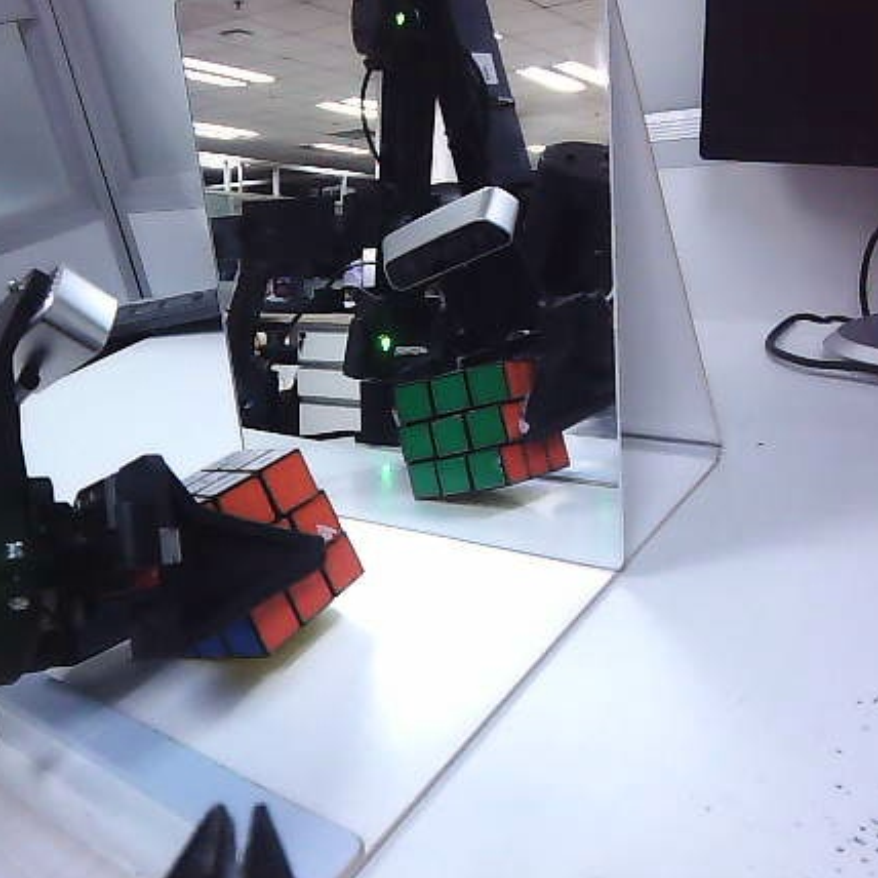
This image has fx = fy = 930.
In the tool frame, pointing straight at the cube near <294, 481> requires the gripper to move down.
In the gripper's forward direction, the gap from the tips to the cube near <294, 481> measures 0.22 m.
